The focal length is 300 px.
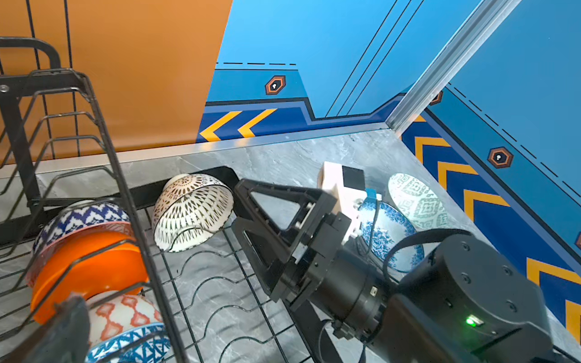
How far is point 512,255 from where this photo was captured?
78.8cm

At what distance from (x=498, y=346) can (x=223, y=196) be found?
0.998 feet

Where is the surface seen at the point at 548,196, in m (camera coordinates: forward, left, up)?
(0.717, -0.505, -0.020)

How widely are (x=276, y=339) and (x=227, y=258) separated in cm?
10.9

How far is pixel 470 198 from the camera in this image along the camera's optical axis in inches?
32.45

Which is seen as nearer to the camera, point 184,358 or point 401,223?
point 184,358

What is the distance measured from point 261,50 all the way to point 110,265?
1.197 feet

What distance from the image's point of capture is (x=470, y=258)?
240 millimetres

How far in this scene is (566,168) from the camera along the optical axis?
0.687 m

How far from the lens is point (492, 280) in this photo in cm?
23.3

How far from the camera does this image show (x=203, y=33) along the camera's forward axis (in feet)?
1.302

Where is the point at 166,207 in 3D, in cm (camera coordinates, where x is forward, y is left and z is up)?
(34.0, 14.5, -2.8)

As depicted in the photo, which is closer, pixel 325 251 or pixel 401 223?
pixel 325 251

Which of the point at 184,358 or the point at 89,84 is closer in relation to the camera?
the point at 184,358

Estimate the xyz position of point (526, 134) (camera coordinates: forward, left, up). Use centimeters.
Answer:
(71.9, -47.8, 9.9)

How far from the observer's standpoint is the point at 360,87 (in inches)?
28.17

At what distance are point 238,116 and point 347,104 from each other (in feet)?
0.964

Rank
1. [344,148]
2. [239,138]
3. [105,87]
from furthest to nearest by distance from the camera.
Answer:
[344,148] → [239,138] → [105,87]

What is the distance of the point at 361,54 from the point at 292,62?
16.5cm

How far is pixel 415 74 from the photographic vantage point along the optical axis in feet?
2.594

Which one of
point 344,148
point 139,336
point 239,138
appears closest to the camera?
point 139,336

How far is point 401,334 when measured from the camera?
10.2 cm

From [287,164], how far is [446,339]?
0.534m
